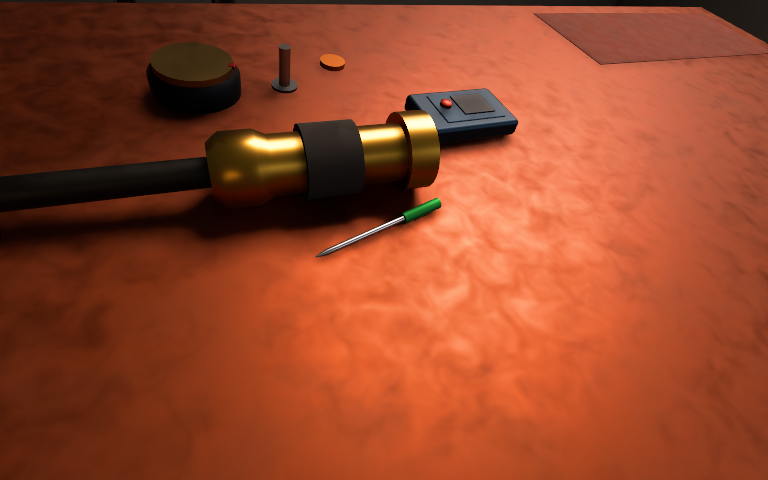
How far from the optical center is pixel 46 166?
705mm

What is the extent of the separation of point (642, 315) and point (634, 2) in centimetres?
403.2

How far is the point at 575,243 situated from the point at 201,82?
0.75 metres

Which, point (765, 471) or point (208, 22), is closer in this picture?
point (765, 471)

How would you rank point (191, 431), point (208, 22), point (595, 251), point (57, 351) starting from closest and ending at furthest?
point (191, 431) → point (57, 351) → point (595, 251) → point (208, 22)

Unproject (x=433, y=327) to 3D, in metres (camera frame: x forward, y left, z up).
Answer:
(0.633, -0.071, -0.125)

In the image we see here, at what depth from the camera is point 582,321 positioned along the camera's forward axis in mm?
687

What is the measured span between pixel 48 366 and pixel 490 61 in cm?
119.3

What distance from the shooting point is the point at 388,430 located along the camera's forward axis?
52.7 cm

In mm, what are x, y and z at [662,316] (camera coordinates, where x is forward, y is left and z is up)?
(723, -455, -125)

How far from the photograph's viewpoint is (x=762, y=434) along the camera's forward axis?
61.1cm

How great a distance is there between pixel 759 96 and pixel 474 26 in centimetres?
94.3

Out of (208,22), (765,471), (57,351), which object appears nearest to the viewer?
(57,351)

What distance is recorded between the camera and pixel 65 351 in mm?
522

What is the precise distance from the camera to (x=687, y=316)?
73.3 cm

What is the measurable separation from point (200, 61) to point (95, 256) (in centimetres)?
44.5

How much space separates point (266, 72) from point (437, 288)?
2.149 ft

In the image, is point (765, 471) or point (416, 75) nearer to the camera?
point (765, 471)

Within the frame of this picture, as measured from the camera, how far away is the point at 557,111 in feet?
3.67

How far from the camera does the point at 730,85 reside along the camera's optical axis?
4.709ft

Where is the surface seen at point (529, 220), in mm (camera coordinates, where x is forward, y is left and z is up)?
(823, -271, 36)

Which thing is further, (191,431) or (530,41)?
(530,41)

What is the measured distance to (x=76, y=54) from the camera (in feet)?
3.01
